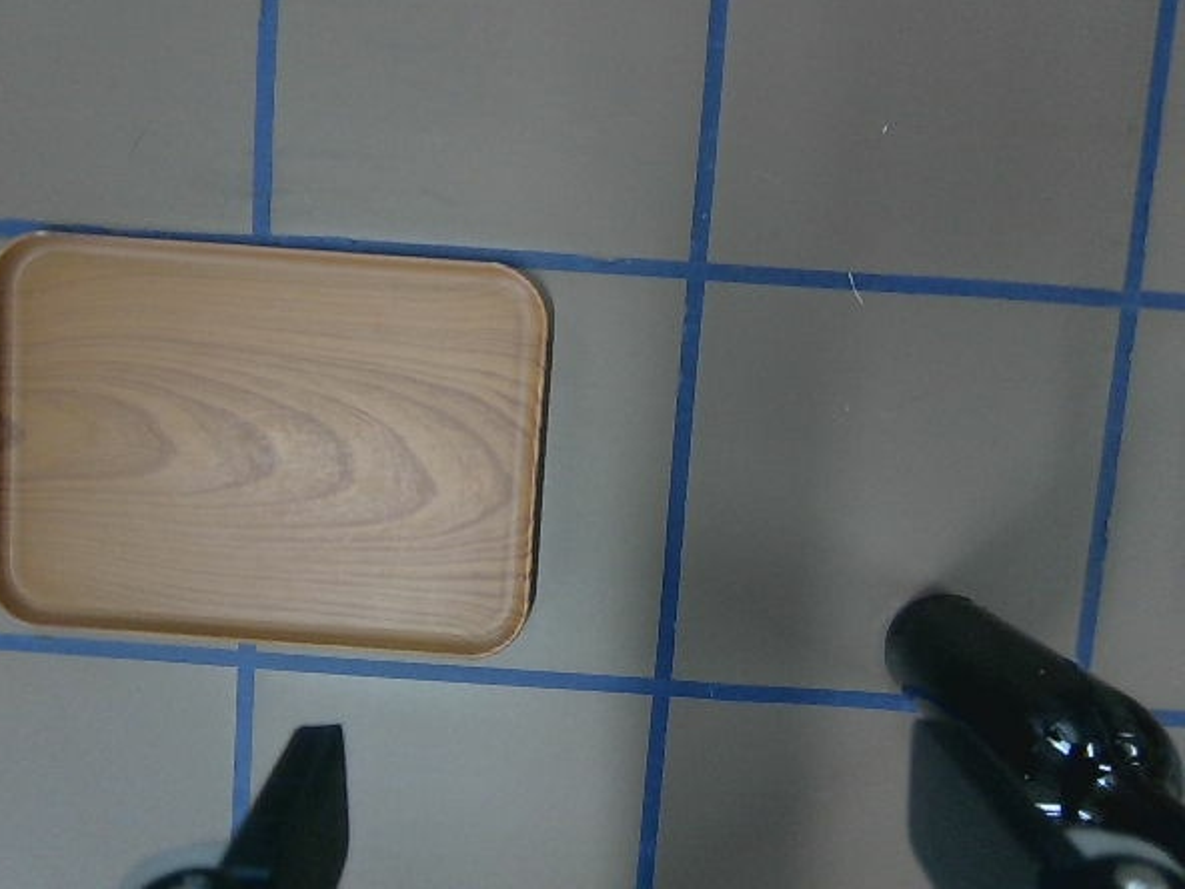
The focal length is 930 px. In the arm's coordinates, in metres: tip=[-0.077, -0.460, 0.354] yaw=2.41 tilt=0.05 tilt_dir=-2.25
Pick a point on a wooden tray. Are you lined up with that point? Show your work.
Wooden tray: at (253, 443)
Spot straight below the gripper: (578, 472)
Error right in the picture ≈ -0.184 m
Error up in the picture ≈ 0.020 m
Picture right, in the arm's axes = (cos(yaw), sin(yaw)) = (cos(2.41), sin(2.41)) = (-0.744, 0.668)
Picture up, in the arm's axes = (-sin(yaw), cos(yaw)) = (-0.668, -0.744)
Move = error right · picture right + error up · picture up = -0.184 · (-0.744, 0.668) + 0.020 · (-0.668, -0.744) = (0.124, -0.138) m
Goal = tip + move = (-0.077, -0.460) + (0.124, -0.138) = (0.047, -0.598) m
Length of the move = √(0.124² + (-0.138)²) = 0.186 m
Lined up (within 0.02 m)? 0.186 ≥ 0.02, so no
